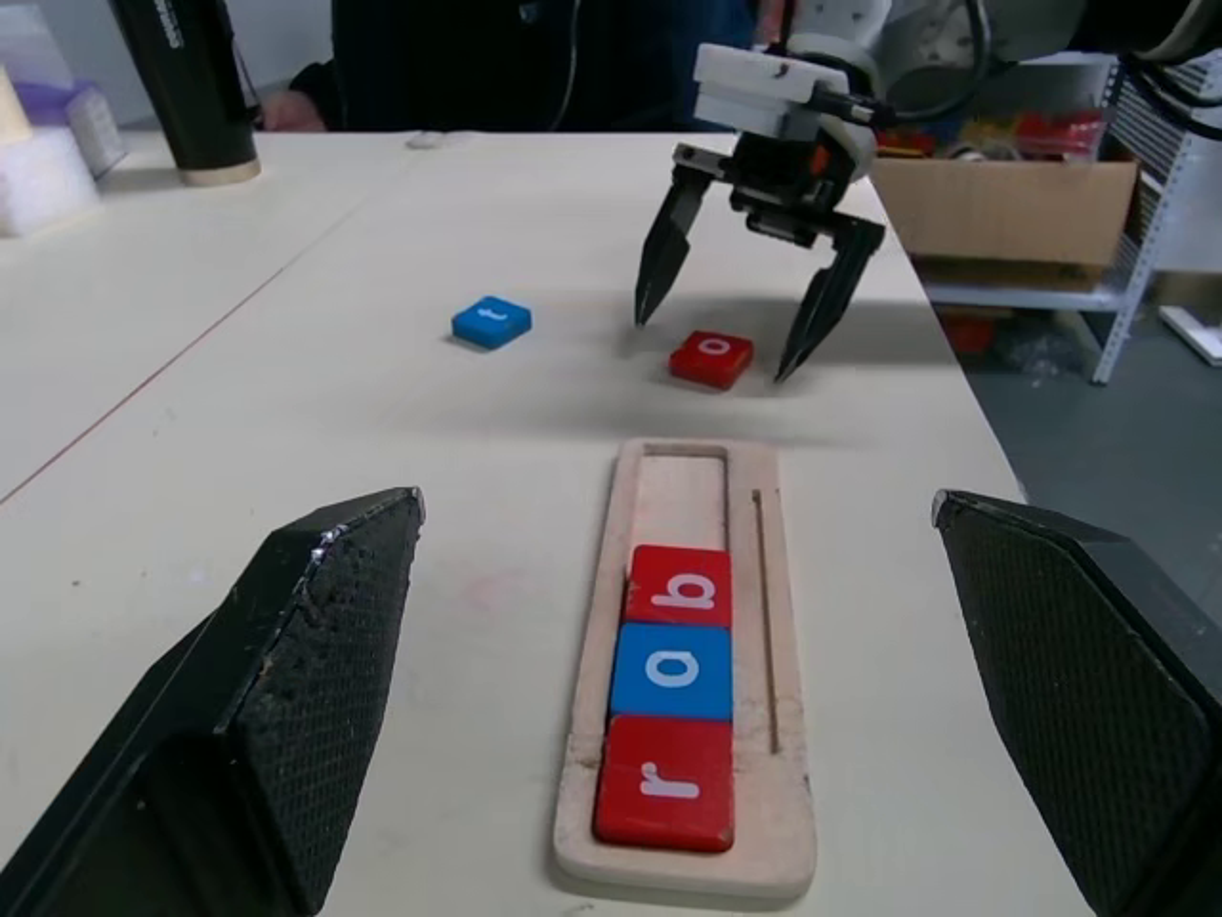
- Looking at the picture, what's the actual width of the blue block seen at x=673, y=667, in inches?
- approximately 1.2 inches
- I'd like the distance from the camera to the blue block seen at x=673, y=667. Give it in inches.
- approximately 8.0 inches
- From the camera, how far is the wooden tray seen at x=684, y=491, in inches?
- approximately 11.2 inches
